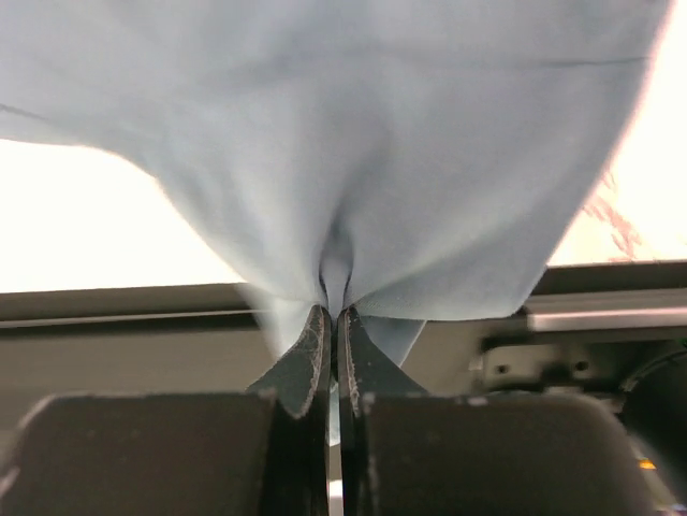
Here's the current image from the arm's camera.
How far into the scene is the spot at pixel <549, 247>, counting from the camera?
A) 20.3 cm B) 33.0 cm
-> A) 20.3 cm
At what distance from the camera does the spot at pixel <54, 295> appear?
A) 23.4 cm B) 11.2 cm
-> A) 23.4 cm
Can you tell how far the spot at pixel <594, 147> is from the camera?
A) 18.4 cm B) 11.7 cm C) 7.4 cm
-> A) 18.4 cm
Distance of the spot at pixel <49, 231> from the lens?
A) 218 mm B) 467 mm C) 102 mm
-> A) 218 mm
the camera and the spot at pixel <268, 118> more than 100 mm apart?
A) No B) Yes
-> B) Yes
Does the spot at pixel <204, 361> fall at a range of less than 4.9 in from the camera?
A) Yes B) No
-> B) No
